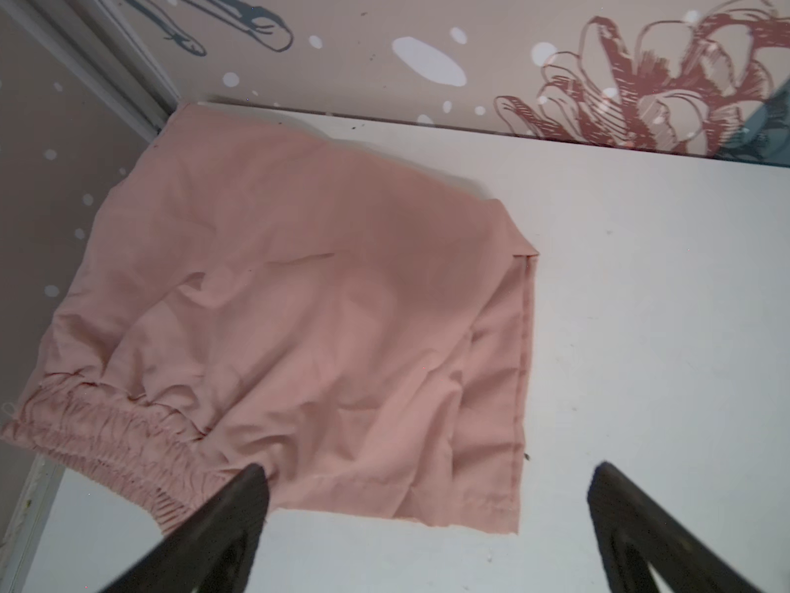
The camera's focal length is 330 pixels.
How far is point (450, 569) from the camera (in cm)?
22.0
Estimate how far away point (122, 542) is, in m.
0.222
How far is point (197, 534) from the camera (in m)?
0.069
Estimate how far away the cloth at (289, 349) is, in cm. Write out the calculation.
True size ≈ 31.3 cm
Edges: (74, 279), (521, 425)
Apparent size = √((521 - 74)² + (425 - 279)²) = 470 px
Distance from the camera = focal length · true size / apparent size = 330 · 31.3 / 470 = 22.0 cm
